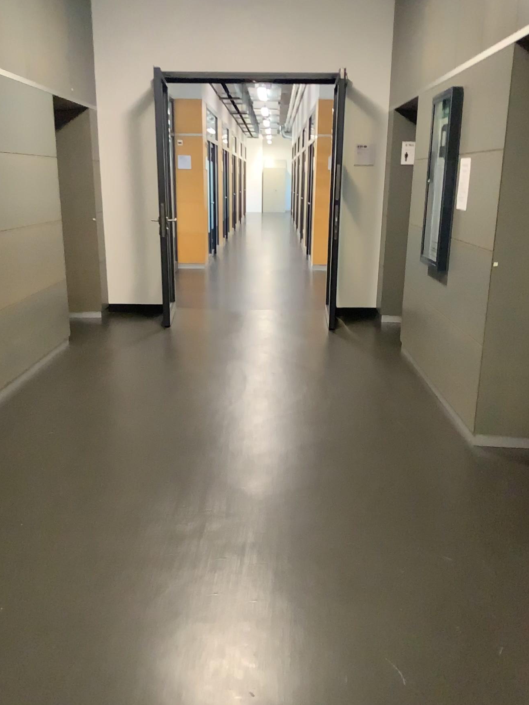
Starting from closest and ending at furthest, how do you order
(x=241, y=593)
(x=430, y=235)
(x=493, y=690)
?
(x=493, y=690), (x=241, y=593), (x=430, y=235)

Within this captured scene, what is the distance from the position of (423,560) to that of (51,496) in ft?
5.55

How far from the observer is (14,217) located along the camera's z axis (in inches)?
174

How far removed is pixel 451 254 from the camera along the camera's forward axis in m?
4.07

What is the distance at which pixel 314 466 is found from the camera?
3365 millimetres

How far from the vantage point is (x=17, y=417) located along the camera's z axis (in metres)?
3.99

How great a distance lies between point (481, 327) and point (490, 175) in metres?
0.79

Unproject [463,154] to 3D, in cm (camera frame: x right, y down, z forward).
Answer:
(118, -118, 386)

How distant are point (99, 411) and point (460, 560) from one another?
244cm

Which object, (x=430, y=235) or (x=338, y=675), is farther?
(x=430, y=235)

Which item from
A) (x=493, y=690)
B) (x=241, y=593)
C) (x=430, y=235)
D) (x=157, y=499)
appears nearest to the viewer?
(x=493, y=690)

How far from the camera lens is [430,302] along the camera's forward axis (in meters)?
4.49

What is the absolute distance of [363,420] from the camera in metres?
4.00

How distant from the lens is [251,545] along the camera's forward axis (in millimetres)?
2628

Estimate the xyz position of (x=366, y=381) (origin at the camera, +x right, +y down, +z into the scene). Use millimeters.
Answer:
(749, 213, 4752)

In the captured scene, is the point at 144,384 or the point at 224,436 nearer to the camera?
the point at 224,436

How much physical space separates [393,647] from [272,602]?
1.46 feet

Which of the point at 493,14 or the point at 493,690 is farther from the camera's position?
the point at 493,14

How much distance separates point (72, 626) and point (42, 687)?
26cm

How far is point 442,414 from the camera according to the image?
4086 mm

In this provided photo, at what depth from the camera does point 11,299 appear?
4.41 meters

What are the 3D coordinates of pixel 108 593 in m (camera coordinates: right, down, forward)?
(-0.56, 0.87, 2.31)

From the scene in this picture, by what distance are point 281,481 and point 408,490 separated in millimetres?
616
